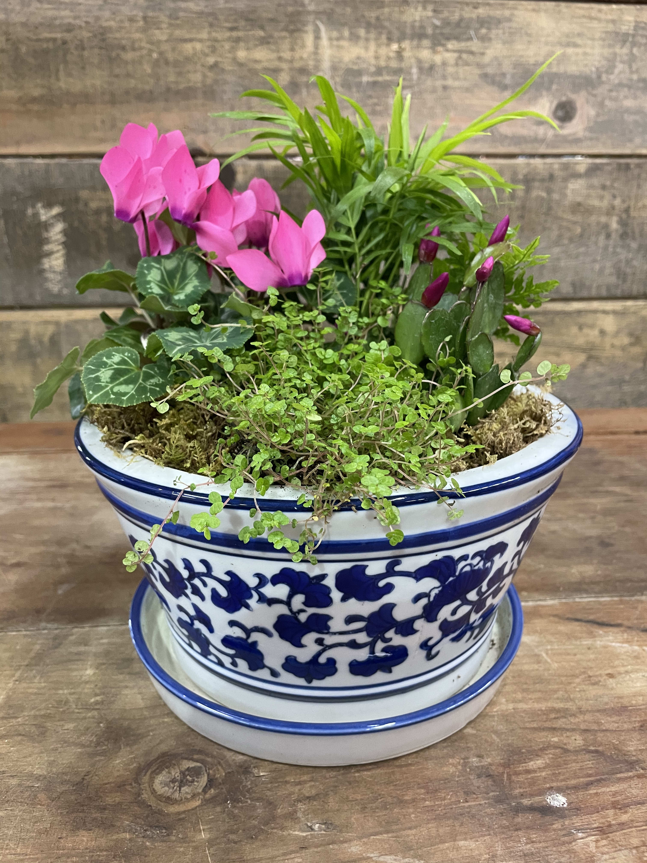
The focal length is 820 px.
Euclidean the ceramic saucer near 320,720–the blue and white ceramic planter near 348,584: 9.8 centimeters
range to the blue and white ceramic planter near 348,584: 38.1 centimeters
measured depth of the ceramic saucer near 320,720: 43.3 centimeters
